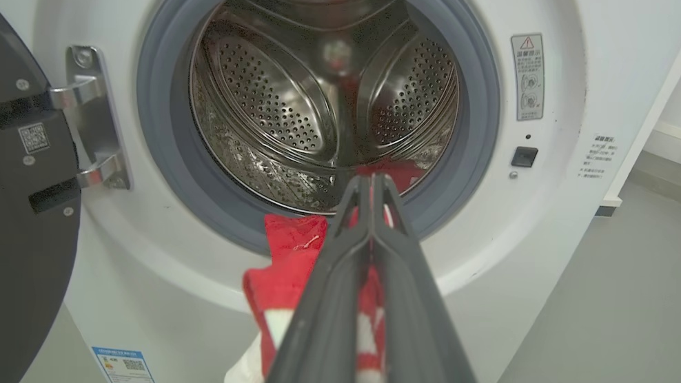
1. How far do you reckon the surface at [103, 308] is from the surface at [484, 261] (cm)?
46.4
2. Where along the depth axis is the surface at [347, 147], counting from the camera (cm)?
75.8
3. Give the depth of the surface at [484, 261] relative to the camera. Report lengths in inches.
15.4
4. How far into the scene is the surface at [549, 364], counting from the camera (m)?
0.642
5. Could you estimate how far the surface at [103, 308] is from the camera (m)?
0.448
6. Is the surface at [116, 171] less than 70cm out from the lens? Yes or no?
yes
